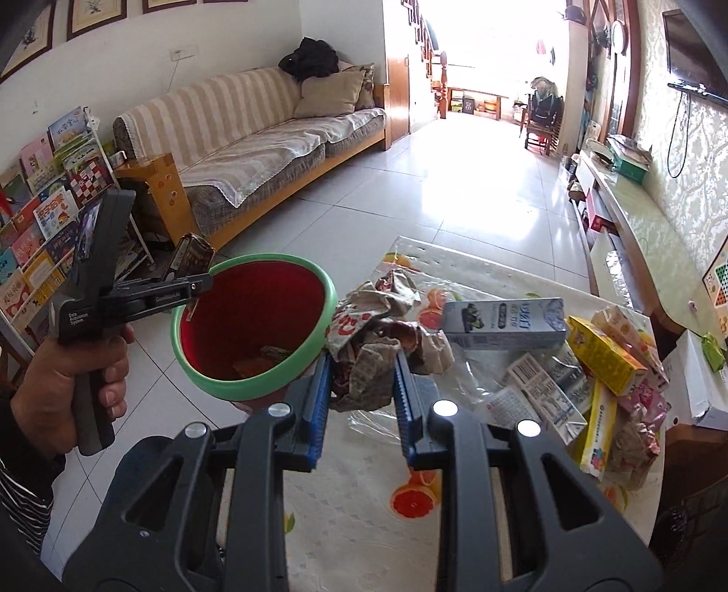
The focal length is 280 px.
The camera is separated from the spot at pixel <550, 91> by 195 cm.
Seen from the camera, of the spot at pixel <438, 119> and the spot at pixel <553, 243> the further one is the spot at pixel <438, 119>.
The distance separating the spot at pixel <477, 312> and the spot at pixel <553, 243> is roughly 126 cm.
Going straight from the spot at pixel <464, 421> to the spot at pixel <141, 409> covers 105 cm.
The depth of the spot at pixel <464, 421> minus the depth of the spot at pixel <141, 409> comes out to -60 cm.
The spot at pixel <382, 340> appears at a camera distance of 12 cm.
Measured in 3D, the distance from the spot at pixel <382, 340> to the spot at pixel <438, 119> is 397 cm.
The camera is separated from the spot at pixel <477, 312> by 30 cm.
